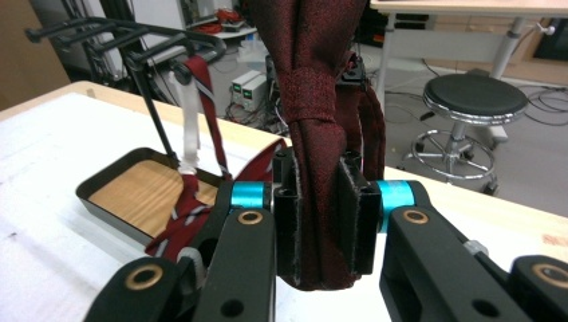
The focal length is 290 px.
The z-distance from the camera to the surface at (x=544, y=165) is 1313 mm.
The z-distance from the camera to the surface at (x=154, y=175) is 368 mm.
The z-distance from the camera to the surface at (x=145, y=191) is 346 mm.
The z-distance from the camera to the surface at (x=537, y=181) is 1240 mm.
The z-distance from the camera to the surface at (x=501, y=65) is 1444 mm.
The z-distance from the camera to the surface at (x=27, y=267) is 283 mm.
